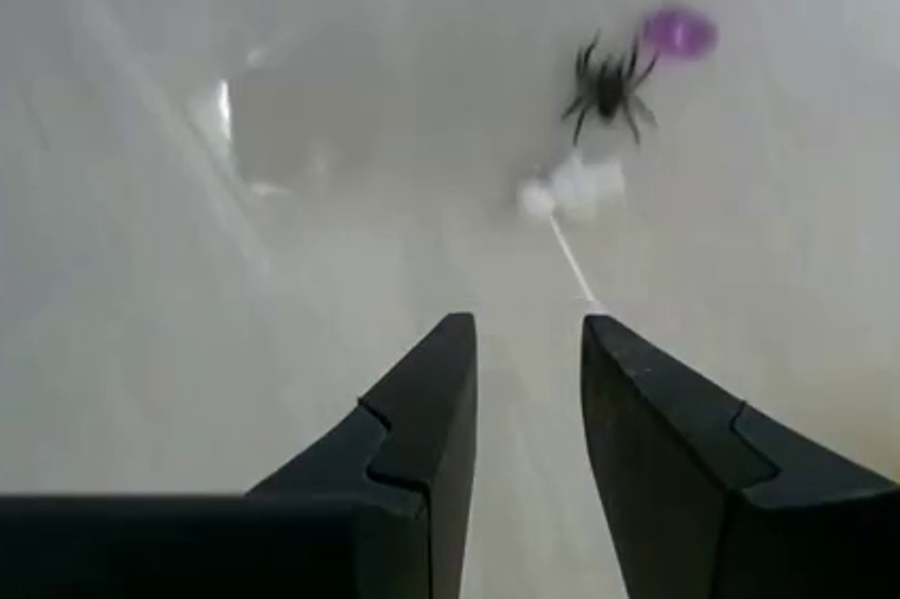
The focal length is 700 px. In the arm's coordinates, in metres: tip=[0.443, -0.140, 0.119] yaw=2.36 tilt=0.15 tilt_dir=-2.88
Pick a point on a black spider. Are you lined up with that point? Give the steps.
Black spider: at (611, 82)
Where the gripper would land: (481, 215)
Error right in the image: about 0.040 m
Error up in the image: about 0.042 m
Image right, in the arm's axes = (cos(yaw), sin(yaw)) = (cos(2.36), sin(2.36)) = (-0.710, 0.704)
Image up, in the arm's axes = (-sin(yaw), cos(yaw)) = (-0.704, -0.710)
Move = error right * image right + error up * image up = 0.040 * (-0.710, 0.704) + 0.042 * (-0.704, -0.710) = (-0.058, -0.002) m
Goal = tip + move = (0.443, -0.140) + (-0.058, -0.002) = (0.385, -0.142) m
Length of the move = sqrt((-0.058)^2 + (-0.002)^2) = 0.058 m
Lined up (within 0.02 m)? 0.058 >= 0.02, so no
